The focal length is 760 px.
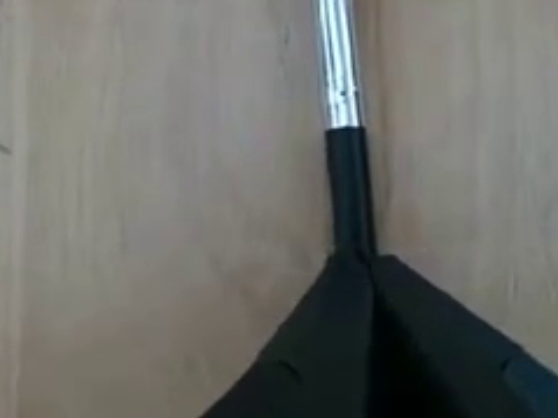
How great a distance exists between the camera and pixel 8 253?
0.113 meters

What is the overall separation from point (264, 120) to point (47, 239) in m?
0.037

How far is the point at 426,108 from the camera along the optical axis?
111mm

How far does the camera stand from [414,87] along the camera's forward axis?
4.38 inches

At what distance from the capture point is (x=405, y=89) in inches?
4.38

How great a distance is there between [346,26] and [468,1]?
20 mm

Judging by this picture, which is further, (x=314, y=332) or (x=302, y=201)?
(x=302, y=201)

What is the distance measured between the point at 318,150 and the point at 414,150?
0.014 metres

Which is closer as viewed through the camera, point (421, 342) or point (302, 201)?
point (421, 342)

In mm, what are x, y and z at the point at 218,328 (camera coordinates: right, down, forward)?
(-9, 17, 111)

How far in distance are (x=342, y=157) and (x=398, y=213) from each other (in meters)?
0.012

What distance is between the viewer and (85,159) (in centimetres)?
11.2

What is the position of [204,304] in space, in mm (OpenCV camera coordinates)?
(-11, 14, 111)

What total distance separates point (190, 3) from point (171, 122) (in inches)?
0.72

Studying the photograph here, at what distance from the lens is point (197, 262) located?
111 millimetres

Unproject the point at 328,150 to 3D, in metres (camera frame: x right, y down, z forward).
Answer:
(0.007, -0.008, 0.108)

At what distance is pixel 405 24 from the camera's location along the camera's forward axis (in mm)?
112

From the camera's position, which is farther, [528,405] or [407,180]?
[407,180]

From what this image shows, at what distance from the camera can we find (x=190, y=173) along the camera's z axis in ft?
0.366

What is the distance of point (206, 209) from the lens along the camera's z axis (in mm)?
111
